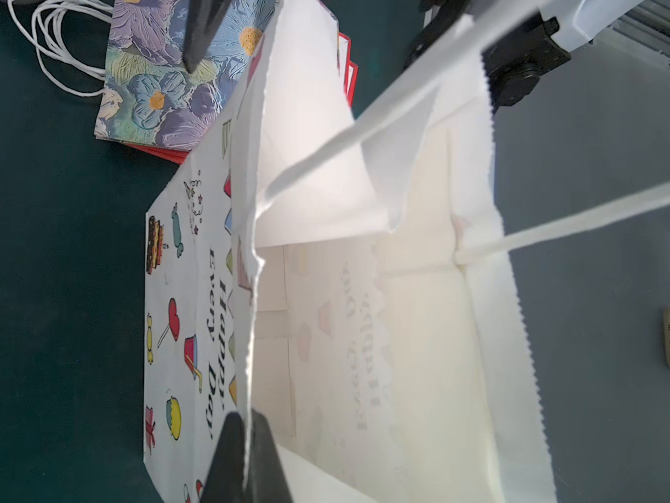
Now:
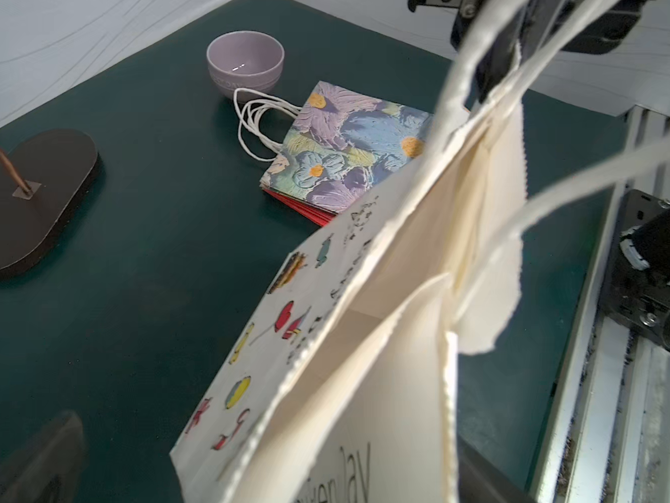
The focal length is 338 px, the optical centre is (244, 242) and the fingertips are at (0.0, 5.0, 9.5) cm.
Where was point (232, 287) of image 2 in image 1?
[107, 270]
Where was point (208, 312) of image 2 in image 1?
[90, 308]
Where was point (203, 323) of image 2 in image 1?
[90, 322]
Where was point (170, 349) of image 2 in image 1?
[65, 365]
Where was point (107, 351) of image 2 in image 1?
out of view
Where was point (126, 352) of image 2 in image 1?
[16, 390]
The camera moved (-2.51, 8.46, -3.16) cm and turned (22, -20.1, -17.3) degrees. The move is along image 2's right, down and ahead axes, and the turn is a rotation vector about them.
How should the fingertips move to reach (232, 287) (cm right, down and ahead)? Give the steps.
Match in image 1: (107, 270)
Lens distortion: small
Corrected for the turn = (107, 270) rotated by (-22, 20.1, 17.3) degrees = (204, 376)
Parallax in y = 376 - 287 = 89 px
Pixels from centre = 376 - 242 = 134 px
Depth = (focal length * move down - pixels from centre * move ahead) / parallax = (338 * 8.46 - 134 * (-3.16)) / 89 = (2859.48 - (-423.44)) / 89 = 3282.92 / 89 = 36.9 cm
Right of the camera ~ -1.3 cm
Down from the camera ~ 4.7 cm
Offset = (right, down, depth) - fingertips = (-1.3, 4.7, 36.9) - (0.0, 5.0, 9.5) = (-1.3, -0.3, 27.4) cm
Between the fingers? no
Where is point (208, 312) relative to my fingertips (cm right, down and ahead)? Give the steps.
Match in image 1: (90, 308)
Lens distortion: small
Corrected for the turn = (90, 308) rotated by (-22, 20.1, 17.3) degrees = (174, 409)
Parallax in y = 409 - 312 = 97 px
Pixels from centre = 409 - 242 = 167 px
Depth = (focal length * move down - pixels from centre * move ahead) / parallax = (338 * 8.46 - 167 * (-3.16)) / 97 = (2859.48 - (-527.72)) / 97 = 3387.2 / 97 = 34.9 cm
Right of the camera ~ -3.8 cm
Down from the camera ~ 6.8 cm
Offset = (right, down, depth) - fingertips = (-3.8, 6.8, 34.9) - (0.0, 5.0, 9.5) = (-3.8, 1.8, 25.4) cm
Between the fingers? no
